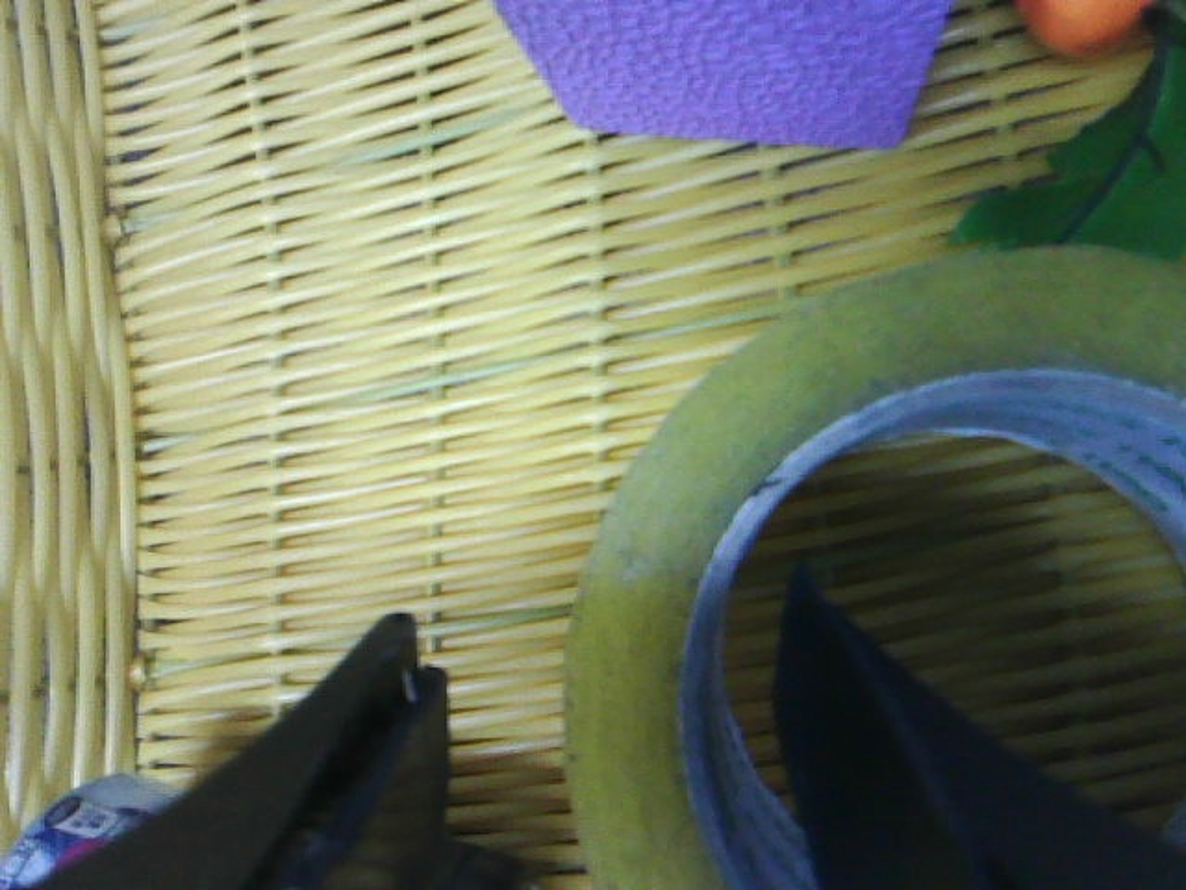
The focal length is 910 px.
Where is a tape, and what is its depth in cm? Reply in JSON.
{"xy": [668, 559], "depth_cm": 11.4}
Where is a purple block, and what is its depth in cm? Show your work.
Location: (723, 63)
Opposite edges: (542, 74), (925, 74)
Size in pixels = 925 - 542 = 383 px
Real size: about 5.8 cm
Distance from the camera = focal length * real size / size in pixels = 910 * 5.8 / 383 = 13.8 cm
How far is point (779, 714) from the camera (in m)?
0.116
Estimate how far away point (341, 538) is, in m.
0.181
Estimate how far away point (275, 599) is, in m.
0.182
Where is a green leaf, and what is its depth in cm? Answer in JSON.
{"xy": [1094, 167], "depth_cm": 14.6}
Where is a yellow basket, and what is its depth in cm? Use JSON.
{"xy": [336, 371], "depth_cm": 18.5}
